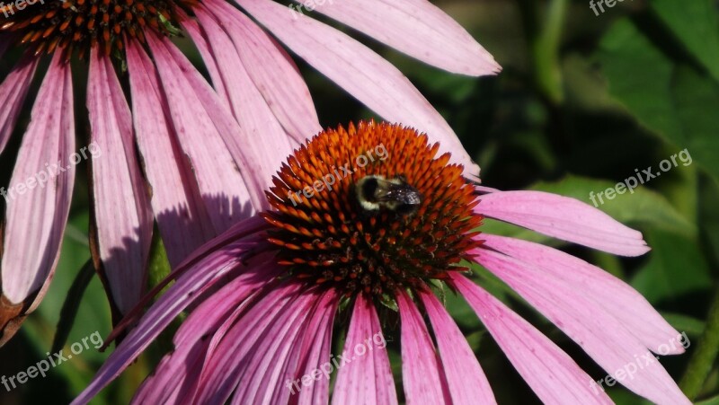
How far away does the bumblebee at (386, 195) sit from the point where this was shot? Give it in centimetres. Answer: 24.8 centimetres.
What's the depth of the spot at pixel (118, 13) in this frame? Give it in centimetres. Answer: 27.9 centimetres.
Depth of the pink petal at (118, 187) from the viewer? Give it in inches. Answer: 10.7 inches.
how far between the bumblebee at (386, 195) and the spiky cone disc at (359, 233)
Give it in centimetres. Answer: 1.1 centimetres.
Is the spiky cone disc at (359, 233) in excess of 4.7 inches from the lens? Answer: Yep.
